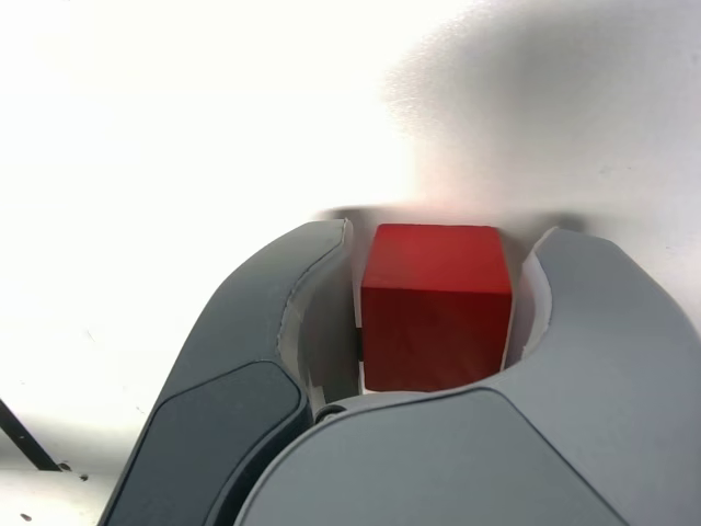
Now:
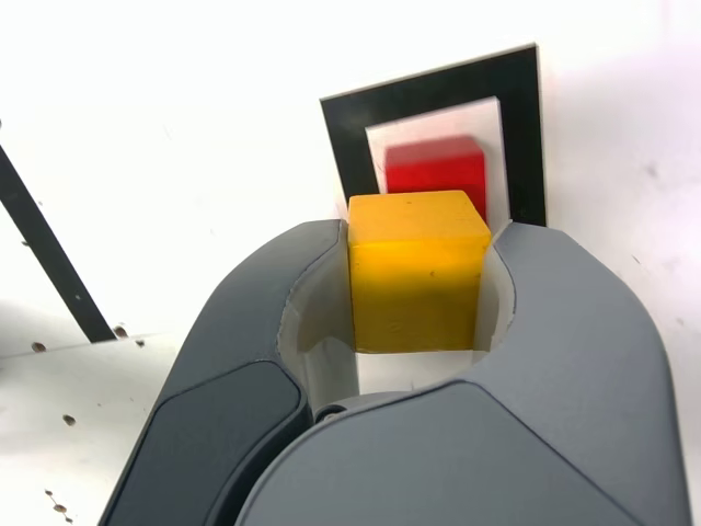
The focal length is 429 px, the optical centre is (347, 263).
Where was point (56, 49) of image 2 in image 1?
out of view
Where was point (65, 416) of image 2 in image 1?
[22, 515]
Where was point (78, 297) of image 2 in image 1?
[22, 437]
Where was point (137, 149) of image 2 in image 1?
[62, 343]
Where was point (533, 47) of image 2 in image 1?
hidden
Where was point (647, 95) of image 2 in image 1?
hidden
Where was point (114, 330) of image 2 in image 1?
[59, 465]
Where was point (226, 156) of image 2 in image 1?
[148, 362]
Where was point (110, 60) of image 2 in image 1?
[26, 274]
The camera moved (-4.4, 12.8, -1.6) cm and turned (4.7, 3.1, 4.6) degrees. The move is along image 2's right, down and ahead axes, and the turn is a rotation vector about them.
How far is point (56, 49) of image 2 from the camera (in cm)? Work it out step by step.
Match in image 1: out of view, so can't triangulate
Depth: about 19.9 cm
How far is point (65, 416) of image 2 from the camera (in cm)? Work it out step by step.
Match in image 1: (22, 515)
Lens distortion: small
Corrected for the turn = (22, 515) rotated by (-4.7, -3.1, -4.6) degrees = (-12, 607)
Parallax in y = 607 - 416 = 191 px
Pixels from centre = 607 - 263 = 344 px
Depth = (focal length * move down - pixels from centre * move ahead) / parallax = (429 * 12.8 - 344 * (-1.6)) / 191 = (5491.2 - (-550.4)) / 191 = 6041.6 / 191 = 31.6 cm
